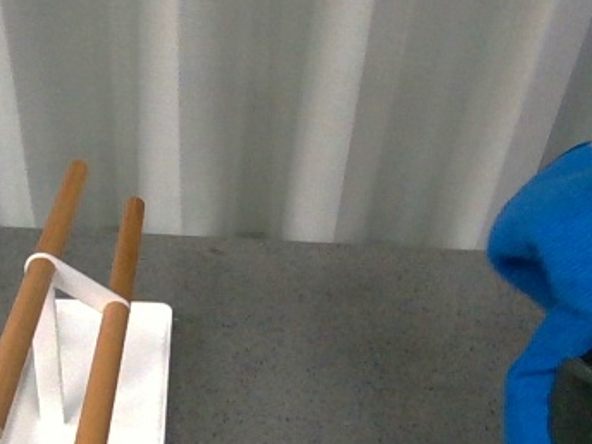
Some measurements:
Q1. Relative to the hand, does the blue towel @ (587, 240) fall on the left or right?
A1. Right, judging by the image.

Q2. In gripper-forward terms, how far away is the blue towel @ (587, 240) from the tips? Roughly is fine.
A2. The blue towel @ (587, 240) is 13 cm ahead.

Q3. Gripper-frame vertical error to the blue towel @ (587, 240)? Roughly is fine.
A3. The gripper should go 5 cm down.

